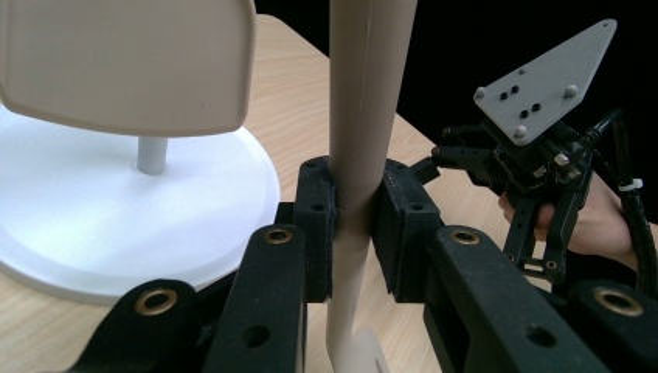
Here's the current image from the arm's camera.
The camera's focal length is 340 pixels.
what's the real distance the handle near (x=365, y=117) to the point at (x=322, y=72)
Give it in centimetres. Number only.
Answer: 49
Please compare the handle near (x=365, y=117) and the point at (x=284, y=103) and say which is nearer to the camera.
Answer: handle near (x=365, y=117)
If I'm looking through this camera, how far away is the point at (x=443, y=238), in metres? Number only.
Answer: 0.07
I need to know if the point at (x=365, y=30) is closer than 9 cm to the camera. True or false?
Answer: True
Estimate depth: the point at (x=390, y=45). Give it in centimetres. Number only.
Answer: 7
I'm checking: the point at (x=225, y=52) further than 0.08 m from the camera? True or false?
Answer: True
